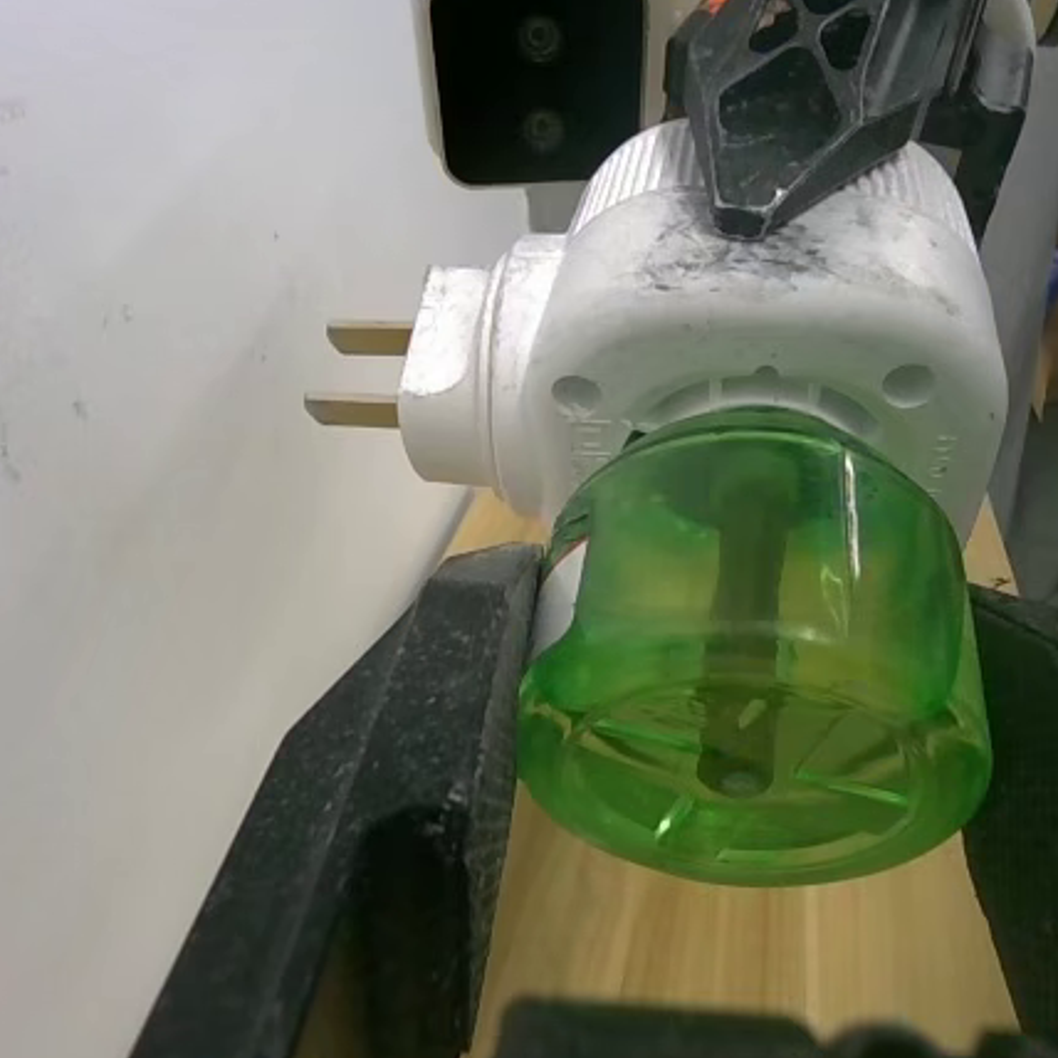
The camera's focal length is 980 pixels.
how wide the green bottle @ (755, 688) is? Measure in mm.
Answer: 35 mm
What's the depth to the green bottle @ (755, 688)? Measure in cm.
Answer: 7.2 cm
